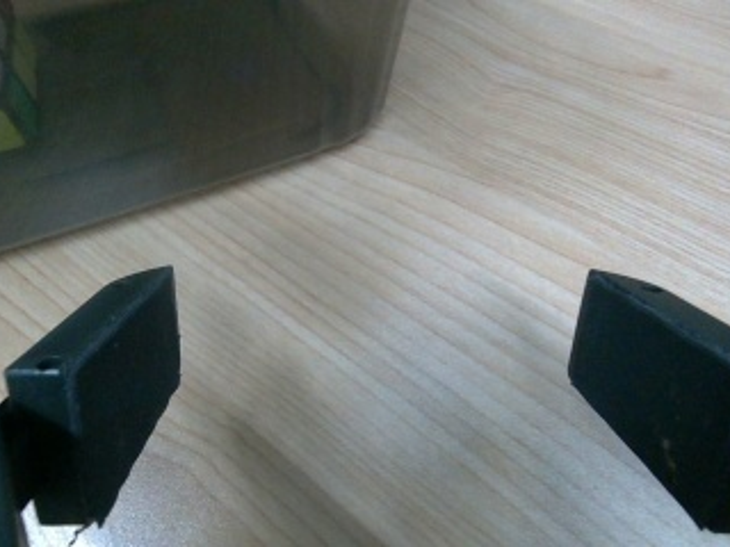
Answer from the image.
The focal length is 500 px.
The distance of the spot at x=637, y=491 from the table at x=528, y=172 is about 10 cm.
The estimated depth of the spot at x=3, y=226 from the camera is 13 cm.
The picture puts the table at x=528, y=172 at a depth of 17 cm.
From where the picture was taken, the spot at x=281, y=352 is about 13 cm away.
